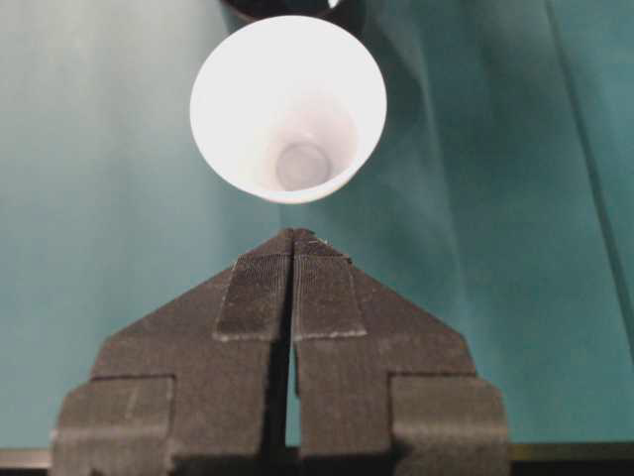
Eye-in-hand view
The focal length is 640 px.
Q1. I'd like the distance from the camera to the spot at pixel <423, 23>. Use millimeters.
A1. roughly 345 millimeters

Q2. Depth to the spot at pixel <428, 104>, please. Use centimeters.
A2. roughly 33.4 centimeters

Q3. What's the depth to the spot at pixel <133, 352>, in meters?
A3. roughly 0.085 meters

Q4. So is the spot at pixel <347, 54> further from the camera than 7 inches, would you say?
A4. yes

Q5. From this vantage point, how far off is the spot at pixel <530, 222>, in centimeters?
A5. roughly 31.6 centimeters

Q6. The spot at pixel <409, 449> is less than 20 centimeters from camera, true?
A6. yes

